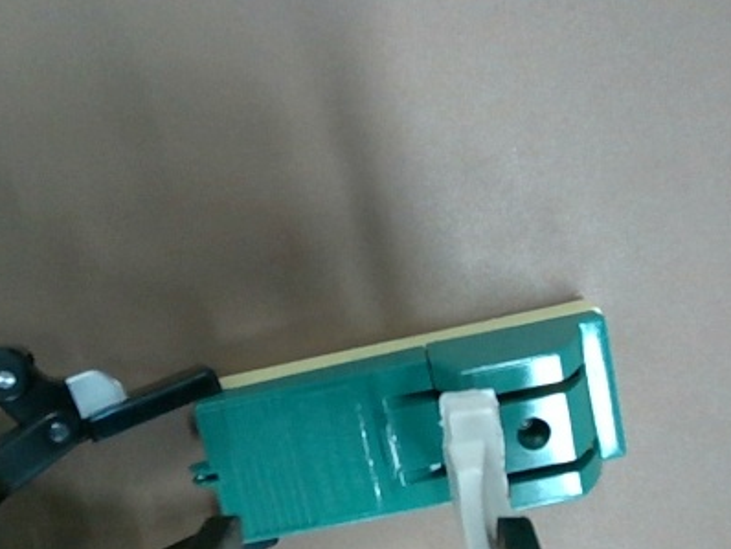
(1) Depth of the point at (x=276, y=197) from the viewer? [centimeters] Answer in JSON.
Solution: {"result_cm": 22.2}
(2) distance the point at (x=421, y=35) and the point at (x=177, y=524)
[centimeters] Answer in JSON.
Solution: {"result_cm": 17.4}
(3) what depth is the point at (x=320, y=68) at
[centimeters] Answer in JSON.
Solution: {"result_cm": 21.8}
(4) i need the depth for the point at (x=427, y=461)
[centimeters] Answer in JSON.
Solution: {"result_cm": 19.8}
(5) Looking at this photo, what's the depth of the point at (x=276, y=114)? [centimeters] Answer in JSON.
Solution: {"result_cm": 22.0}
(6) The point at (x=46, y=224) — depth? [centimeters] Answer in JSON.
Solution: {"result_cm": 22.5}
(7) Depth of the point at (x=421, y=35) from the viewer? [centimeters] Answer in JSON.
Solution: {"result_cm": 21.6}
(8) Compute the norm of the vector from the point at (x=276, y=197) to the point at (x=46, y=224). [centimeters] Answer in JSON.
Solution: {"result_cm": 7.1}
